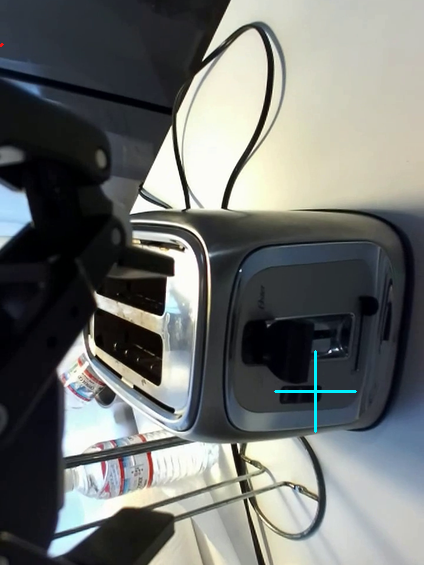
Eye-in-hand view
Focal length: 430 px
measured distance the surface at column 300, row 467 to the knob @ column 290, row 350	226 mm
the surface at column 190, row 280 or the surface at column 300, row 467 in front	The surface at column 190, row 280
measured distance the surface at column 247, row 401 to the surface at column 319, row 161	247 mm
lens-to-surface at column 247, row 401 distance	257 mm
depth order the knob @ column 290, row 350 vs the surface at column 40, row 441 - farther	The knob @ column 290, row 350
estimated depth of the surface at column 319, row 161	406 mm
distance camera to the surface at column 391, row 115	346 mm
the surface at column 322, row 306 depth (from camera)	279 mm
